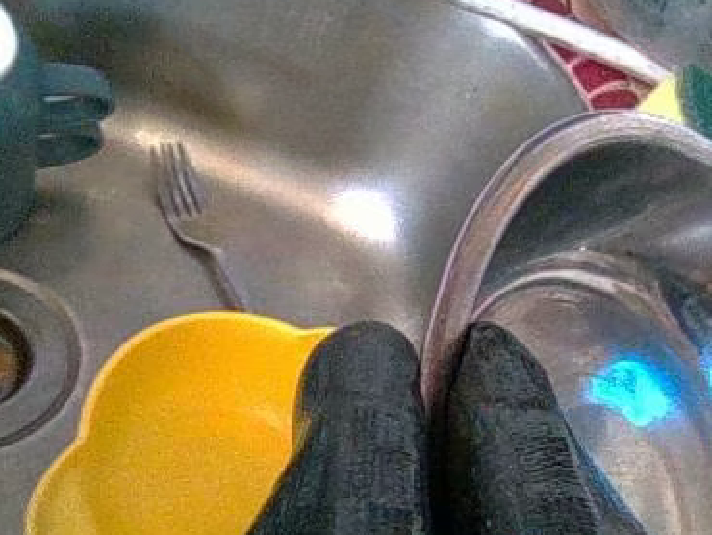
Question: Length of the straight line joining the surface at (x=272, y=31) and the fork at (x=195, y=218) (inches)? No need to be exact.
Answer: Somewhere around 4 inches.

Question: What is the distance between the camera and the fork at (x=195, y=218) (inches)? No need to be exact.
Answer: 15 inches from the camera.

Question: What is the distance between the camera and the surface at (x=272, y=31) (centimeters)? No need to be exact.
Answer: It's roughly 34 centimeters from the lens.

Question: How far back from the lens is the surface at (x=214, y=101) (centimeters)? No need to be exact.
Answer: Maybe 37 centimeters.

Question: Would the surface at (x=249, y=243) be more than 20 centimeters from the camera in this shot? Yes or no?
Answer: yes

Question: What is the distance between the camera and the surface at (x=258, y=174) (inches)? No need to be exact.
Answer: It's roughly 15 inches from the lens.

